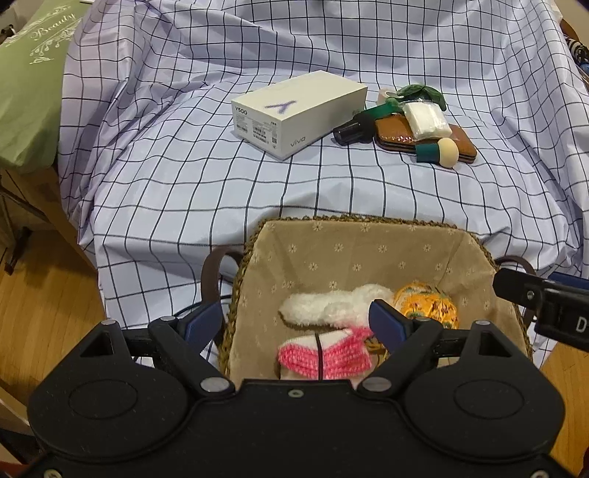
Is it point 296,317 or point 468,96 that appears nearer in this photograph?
point 296,317

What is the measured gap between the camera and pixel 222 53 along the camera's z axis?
437mm

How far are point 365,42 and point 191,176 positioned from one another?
42.4 centimetres

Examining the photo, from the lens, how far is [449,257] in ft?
0.879

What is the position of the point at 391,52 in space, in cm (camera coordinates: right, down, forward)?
(18.9, -37.7, 43.4)

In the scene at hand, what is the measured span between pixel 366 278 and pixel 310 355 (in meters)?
0.125

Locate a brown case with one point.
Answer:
(394, 128)

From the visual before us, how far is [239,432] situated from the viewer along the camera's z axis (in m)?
0.045

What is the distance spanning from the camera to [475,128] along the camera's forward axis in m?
0.376

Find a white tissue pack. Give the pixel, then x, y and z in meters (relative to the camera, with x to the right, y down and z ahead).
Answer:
[425,120], at (0.162, -0.153, 0.300)

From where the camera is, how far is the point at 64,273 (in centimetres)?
84.3

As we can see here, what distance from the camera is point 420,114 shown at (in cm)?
30.4

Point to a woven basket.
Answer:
(368, 219)

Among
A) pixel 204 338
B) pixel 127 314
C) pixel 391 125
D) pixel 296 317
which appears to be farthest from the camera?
pixel 391 125

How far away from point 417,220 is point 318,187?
108 millimetres

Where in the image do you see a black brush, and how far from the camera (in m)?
(353,128), 0.324 m

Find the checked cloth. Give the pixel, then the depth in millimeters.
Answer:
(183, 191), 292 millimeters

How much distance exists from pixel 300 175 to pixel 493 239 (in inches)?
9.45

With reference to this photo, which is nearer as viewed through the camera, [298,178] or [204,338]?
[204,338]

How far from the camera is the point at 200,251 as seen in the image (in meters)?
0.261

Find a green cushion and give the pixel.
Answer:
(26,92)

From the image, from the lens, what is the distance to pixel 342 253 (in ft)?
0.898

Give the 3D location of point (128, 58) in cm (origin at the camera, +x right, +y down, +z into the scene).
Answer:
(-26.4, -28.5, 29.9)
